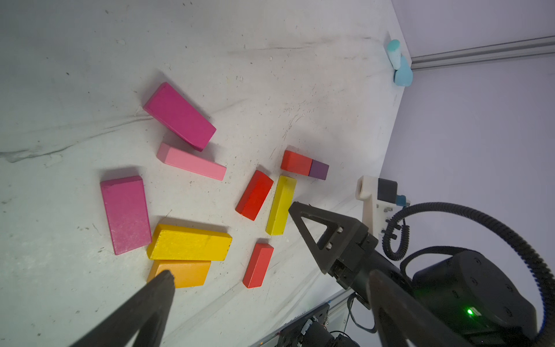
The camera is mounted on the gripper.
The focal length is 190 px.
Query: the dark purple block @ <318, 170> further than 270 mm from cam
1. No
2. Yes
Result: 2
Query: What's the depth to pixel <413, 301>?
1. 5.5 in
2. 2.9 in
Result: 2
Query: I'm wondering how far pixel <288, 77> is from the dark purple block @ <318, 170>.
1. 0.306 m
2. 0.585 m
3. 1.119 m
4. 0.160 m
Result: 4
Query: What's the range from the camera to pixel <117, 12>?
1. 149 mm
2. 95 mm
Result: 1
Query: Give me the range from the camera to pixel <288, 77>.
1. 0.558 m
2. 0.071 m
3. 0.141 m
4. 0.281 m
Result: 4
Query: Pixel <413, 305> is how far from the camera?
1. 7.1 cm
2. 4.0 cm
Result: 1
